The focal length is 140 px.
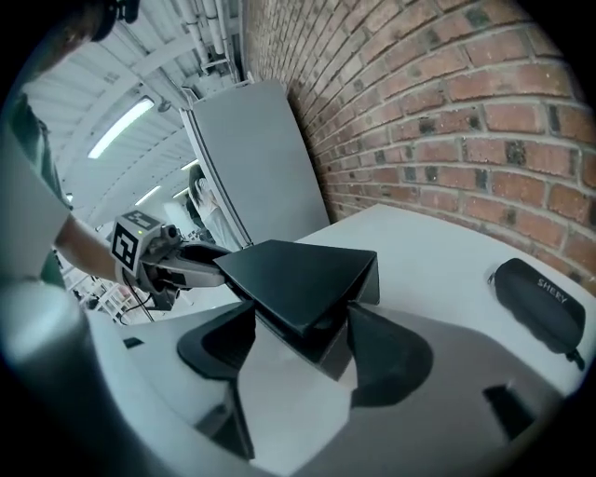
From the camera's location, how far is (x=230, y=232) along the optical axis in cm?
157.3

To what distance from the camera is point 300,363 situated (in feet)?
0.50

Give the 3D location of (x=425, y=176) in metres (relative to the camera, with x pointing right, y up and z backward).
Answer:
(0.321, 0.148, -0.272)

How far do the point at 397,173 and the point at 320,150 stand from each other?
0.49 metres

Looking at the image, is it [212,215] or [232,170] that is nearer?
[232,170]

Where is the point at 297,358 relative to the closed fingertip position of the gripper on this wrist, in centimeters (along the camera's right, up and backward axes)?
(0.3, -12.5, -5.5)

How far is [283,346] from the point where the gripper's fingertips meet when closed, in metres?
0.14

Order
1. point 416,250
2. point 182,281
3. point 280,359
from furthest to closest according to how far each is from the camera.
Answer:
1. point 416,250
2. point 280,359
3. point 182,281

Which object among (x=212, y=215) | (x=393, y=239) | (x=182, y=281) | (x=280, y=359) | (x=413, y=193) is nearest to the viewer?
(x=182, y=281)

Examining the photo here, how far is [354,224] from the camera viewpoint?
42.4 centimetres

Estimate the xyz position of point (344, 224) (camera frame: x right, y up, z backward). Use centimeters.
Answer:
(14.8, 3.4, -45.5)

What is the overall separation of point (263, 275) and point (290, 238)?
73.3cm

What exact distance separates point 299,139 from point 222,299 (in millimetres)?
809

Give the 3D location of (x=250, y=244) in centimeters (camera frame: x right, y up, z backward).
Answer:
(-28.7, -6.1, -78.9)

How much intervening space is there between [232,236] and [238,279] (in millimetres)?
1643

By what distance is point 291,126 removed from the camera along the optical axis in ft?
2.11

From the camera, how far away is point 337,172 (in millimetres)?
669

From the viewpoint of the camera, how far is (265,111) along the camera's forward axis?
1.907 feet

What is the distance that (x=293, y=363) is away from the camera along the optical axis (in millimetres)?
155

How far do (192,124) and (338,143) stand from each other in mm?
742

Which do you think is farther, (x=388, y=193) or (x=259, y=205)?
(x=259, y=205)

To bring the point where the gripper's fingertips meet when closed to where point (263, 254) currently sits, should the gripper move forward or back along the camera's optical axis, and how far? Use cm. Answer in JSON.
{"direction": "forward", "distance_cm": 4.4}

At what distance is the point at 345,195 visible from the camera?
0.70 metres

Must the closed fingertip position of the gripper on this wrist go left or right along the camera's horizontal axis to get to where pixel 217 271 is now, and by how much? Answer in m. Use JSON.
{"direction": "left", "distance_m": 0.101}

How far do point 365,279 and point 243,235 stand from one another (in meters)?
0.75

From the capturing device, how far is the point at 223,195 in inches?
26.22

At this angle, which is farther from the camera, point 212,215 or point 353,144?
point 212,215
